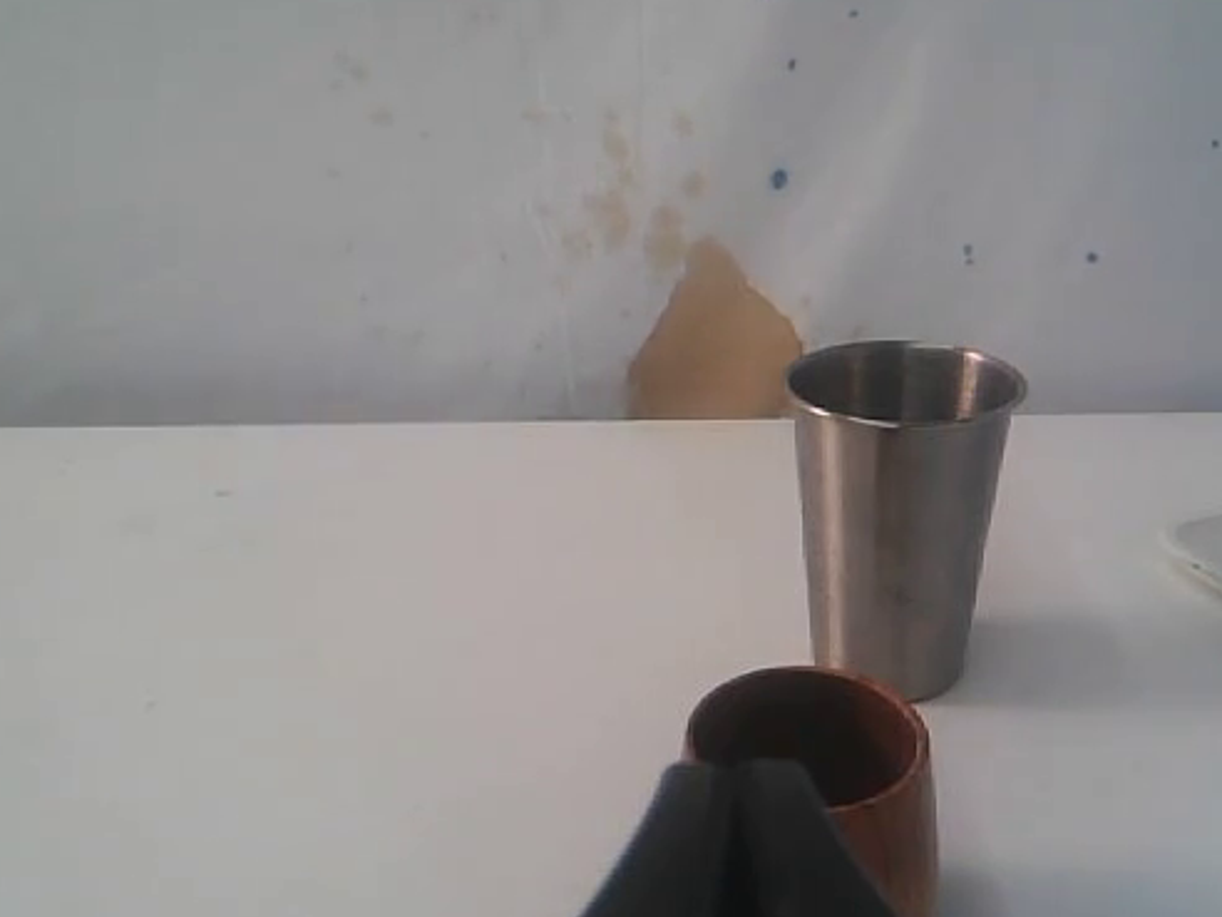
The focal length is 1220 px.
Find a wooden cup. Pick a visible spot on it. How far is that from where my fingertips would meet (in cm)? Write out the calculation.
Where the fingertips would meet: at (728, 830), depth ≈ 12.0 cm
Wooden cup: at (885, 818), depth ≈ 30.6 cm
Ahead = object depth − fingertip depth = 30.6 − 12.0 = 18.6 cm
Right of the fingertips ≈ 4.2 cm
Down from the fingertips ≈ 4.7 cm
Total distance = √(ahead² + right² + down²) = √(18.6² + 4.2² + 4.7²) = 19.6 cm
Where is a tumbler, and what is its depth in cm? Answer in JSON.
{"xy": [900, 520], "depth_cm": 43.9}
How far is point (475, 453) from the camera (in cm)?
70.0
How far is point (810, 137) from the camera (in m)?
0.682
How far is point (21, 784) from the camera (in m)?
0.440
